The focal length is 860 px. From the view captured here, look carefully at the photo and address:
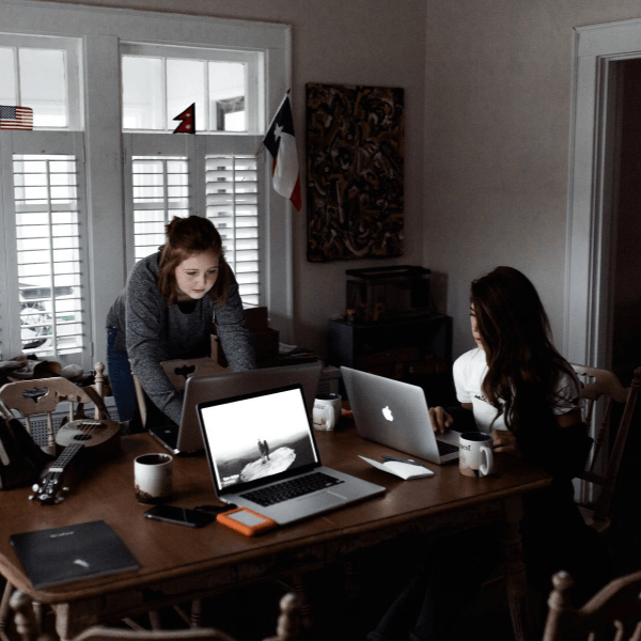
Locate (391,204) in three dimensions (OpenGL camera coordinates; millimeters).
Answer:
(392, 639, -4758)

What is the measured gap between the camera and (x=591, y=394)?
300cm

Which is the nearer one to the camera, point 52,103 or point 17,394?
point 17,394

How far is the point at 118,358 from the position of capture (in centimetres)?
331

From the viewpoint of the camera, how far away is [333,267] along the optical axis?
4.67 metres

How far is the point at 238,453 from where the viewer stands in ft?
7.27

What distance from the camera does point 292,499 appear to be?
84.4 inches

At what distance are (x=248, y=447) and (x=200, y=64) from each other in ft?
8.52

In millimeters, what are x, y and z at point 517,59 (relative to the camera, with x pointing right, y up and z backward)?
(966, 1280, -4230)

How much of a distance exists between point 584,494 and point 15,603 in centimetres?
335

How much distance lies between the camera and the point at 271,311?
14.9 ft

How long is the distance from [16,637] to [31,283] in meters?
2.08

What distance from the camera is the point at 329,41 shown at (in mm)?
4461

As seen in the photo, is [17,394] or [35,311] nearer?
[17,394]

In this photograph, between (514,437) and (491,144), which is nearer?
(514,437)

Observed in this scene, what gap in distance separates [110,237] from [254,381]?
1.91 meters

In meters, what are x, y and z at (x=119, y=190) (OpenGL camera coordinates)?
(-0.94, 0.61, -4.04)

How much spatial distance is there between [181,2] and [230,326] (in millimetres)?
1835

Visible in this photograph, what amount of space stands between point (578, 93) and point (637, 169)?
2.21 meters

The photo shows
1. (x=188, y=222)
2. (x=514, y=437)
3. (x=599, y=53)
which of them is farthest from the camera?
(x=599, y=53)

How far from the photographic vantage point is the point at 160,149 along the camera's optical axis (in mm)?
4141

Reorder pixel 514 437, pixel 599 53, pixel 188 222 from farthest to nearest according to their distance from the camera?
pixel 599 53 → pixel 188 222 → pixel 514 437

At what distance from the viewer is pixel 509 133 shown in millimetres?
4328
